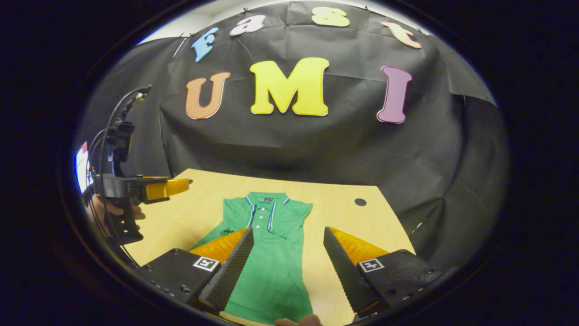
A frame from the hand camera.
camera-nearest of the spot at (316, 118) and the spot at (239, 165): spot at (316, 118)
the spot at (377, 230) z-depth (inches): 14.9
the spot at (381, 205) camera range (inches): 19.5
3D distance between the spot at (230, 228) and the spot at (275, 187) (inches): 11.9
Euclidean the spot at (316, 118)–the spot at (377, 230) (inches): 21.2
